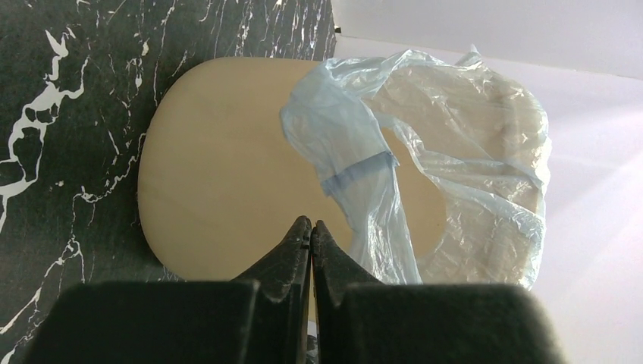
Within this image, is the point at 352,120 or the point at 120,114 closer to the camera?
the point at 352,120

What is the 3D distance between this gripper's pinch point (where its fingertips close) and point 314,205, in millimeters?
44

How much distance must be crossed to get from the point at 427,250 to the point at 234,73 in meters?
0.17

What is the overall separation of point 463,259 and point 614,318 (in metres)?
0.83

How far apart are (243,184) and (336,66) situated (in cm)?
8.9

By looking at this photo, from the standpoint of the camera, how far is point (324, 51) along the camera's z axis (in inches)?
30.49

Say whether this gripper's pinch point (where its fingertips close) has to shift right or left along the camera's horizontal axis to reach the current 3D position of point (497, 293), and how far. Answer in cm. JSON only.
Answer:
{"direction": "right", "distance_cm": 2.1}

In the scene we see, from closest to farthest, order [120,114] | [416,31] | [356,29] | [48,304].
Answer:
[48,304] → [120,114] → [416,31] → [356,29]

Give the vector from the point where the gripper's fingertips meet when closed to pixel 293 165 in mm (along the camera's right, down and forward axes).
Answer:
(-11, -29, 48)

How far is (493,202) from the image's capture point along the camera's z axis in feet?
0.58

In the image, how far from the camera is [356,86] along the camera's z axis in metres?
0.18

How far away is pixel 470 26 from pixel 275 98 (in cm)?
74.0

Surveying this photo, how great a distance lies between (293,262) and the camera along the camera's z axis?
90 millimetres

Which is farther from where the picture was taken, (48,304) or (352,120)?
(48,304)

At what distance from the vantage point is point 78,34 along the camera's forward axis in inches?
6.60

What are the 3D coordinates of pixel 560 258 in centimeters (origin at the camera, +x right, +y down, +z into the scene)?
(57.7, 17.2, 76.1)

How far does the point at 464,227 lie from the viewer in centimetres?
18.3

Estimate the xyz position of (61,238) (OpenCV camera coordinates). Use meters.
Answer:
(-0.142, 0.030, 0.181)

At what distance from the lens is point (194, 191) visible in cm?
21.3

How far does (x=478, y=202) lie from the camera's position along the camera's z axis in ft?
0.58

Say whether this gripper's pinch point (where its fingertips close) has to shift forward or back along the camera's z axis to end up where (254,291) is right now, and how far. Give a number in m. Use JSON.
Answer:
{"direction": "back", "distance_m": 0.115}

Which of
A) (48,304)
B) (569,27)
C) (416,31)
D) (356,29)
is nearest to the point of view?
(48,304)

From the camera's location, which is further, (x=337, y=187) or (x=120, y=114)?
(x=120, y=114)

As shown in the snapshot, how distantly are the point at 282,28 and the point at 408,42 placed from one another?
1.780ft

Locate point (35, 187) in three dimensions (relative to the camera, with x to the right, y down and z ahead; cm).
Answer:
(-13.9, 0.1, 16.1)

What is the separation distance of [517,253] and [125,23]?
0.853 ft

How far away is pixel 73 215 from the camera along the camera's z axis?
0.18 meters
